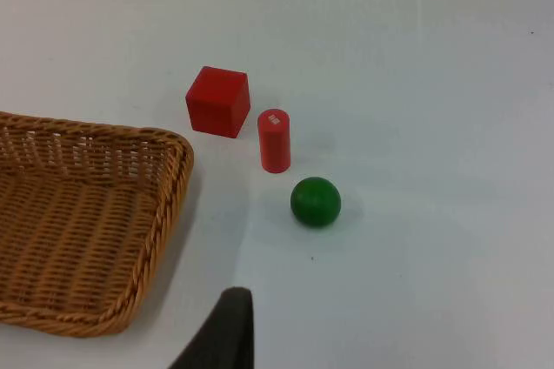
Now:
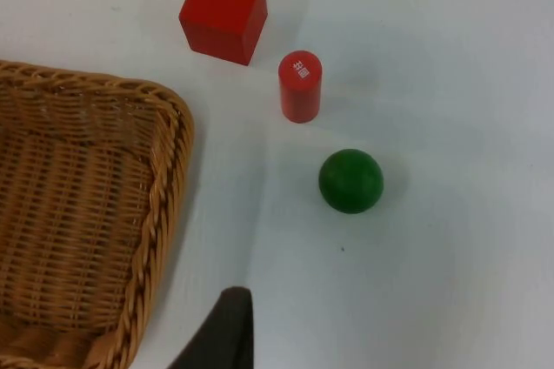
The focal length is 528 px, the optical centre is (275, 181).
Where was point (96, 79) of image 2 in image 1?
[122, 128]
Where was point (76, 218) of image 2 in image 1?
[95, 235]
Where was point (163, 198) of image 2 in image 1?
[168, 199]
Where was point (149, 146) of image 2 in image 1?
[157, 184]
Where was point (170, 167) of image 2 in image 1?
[175, 179]
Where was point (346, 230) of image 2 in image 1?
[313, 243]
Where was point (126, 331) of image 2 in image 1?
[133, 284]
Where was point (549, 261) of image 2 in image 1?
[477, 261]
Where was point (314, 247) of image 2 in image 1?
[287, 256]
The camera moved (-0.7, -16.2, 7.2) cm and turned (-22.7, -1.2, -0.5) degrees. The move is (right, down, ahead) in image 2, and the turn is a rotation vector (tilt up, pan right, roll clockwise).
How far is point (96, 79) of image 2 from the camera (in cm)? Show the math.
Same point in image 1: (122, 128)
Lens distortion: small
Without the rotation = (122, 128) rotated by (22.7, 1.2, 0.5) degrees = (116, -105)
Disparity in y = -105 - 79 = -184 px
Pixels from centre = -105 - 181 = -286 px
Depth = (focal length * move down - pixels from centre * move ahead) / disparity = (528 * (-16.2) - (-286) * 7.2) / (-184) = (-8553.6 - (-2059.2)) / (-184) = -6494.4 / (-184) = 35.3 cm
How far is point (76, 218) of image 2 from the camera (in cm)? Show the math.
Same point in image 1: (95, 235)
Lens distortion: small
Without the rotation = (95, 235) rotated by (22.7, 1.2, 0.5) degrees = (101, 20)
Disparity in y = 20 - 218 = -198 px
Pixels from centre = 20 - 181 = -161 px
Depth = (focal length * move down - pixels from centre * move ahead) / disparity = (528 * (-16.2) - (-161) * 7.2) / (-198) = (-8553.6 - (-1159.2)) / (-198) = -7394.4 / (-198) = 37.3 cm
